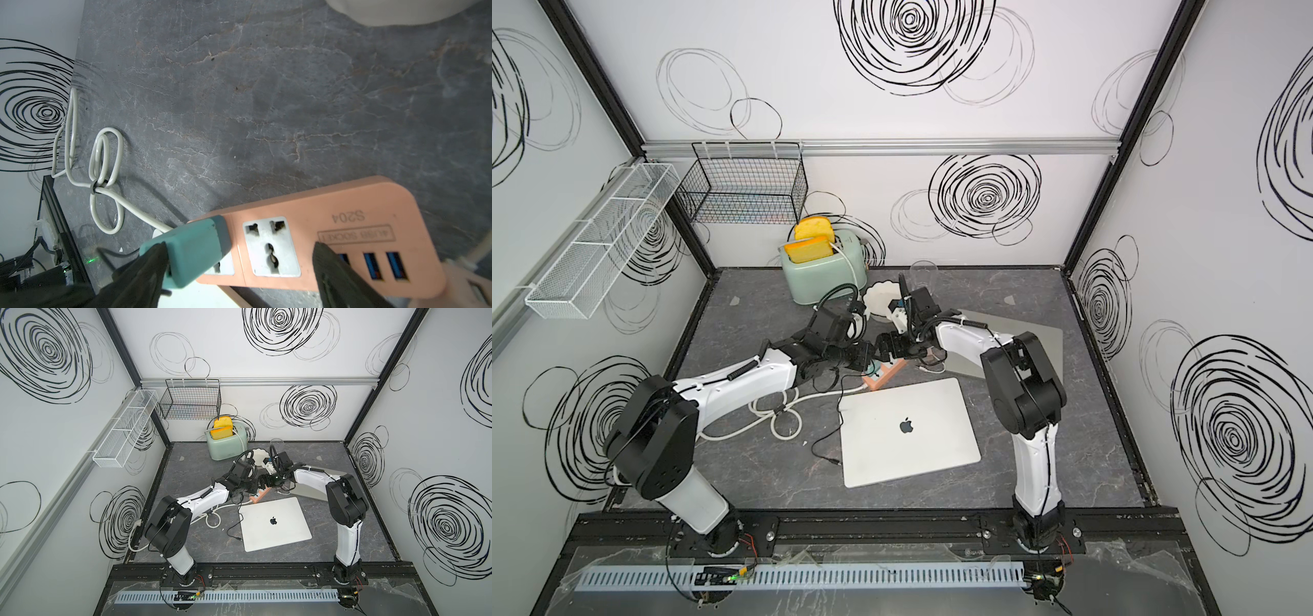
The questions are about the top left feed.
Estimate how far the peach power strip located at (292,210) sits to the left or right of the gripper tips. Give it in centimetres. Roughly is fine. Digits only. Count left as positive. -3
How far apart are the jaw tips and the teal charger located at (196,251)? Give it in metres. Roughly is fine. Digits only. 0.03
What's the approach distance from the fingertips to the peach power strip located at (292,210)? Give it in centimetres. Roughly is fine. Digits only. 2
